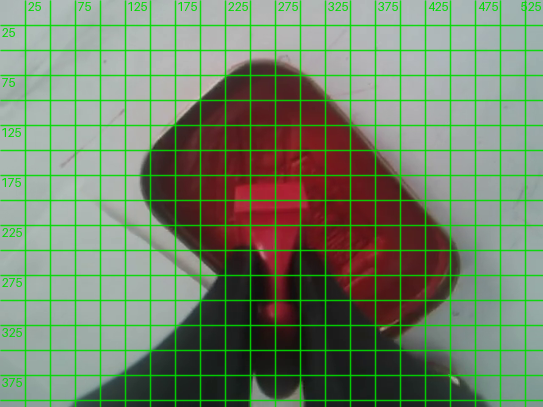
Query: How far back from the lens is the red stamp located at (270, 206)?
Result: Roughly 11.5 cm.
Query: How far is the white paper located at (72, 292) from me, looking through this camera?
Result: Depth: 20.6 cm.
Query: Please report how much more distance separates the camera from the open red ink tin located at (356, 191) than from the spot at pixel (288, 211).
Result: Depth difference is 7.0 cm.
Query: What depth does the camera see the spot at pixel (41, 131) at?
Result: The camera is 18.8 cm from the spot at pixel (41, 131).
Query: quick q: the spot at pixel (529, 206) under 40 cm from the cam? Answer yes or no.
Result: Yes.
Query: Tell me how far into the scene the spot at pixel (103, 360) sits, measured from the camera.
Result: Around 21.4 cm.
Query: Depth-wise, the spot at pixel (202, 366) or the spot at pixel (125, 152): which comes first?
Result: The nearer one is the spot at pixel (202, 366).
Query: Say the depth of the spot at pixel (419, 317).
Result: I'd say 19.8 cm.
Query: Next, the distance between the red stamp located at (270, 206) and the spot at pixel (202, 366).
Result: Approximately 5.5 cm.
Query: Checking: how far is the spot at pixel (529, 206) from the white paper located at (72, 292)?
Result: Roughly 22.0 cm in a straight line.
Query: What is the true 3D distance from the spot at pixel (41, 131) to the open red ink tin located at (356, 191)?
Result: ~14.3 cm
